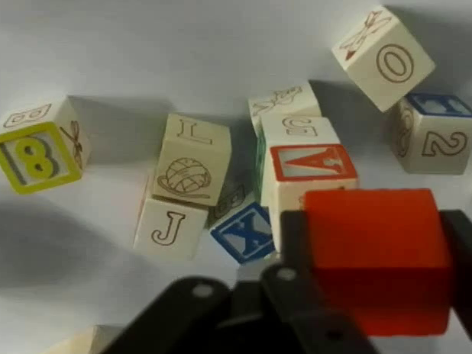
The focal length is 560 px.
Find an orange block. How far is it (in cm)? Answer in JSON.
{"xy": [379, 264], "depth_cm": 14.7}
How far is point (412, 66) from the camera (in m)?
0.248
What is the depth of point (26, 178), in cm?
25.3
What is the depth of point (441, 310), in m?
0.153
